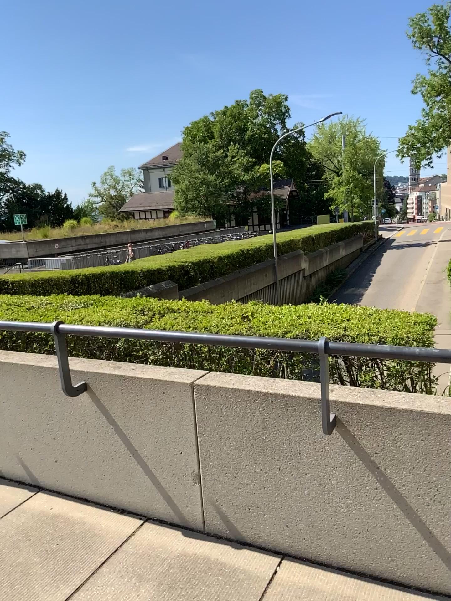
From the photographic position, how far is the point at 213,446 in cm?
236

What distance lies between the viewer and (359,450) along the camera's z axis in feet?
6.70

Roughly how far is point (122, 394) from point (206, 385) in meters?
0.50

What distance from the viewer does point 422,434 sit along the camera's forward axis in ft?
6.35

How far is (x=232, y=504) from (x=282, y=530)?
256mm

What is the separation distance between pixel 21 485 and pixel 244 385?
1.67 metres

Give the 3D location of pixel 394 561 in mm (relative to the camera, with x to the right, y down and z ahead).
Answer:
(703, 1105, 2066)

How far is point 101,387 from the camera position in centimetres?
263

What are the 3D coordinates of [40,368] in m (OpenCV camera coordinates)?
(-1.05, 0.42, 2.84)

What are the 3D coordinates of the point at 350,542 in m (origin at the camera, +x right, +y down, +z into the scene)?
(0.54, 1.07, 2.15)

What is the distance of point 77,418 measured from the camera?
2.75 m

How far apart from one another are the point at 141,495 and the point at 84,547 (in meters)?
0.37

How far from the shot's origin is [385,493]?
2.03 metres

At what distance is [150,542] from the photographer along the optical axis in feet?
7.94

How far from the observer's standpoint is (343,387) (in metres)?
2.08

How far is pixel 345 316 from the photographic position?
10.8 ft

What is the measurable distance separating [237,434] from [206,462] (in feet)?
0.80

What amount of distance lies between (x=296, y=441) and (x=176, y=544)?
810 mm
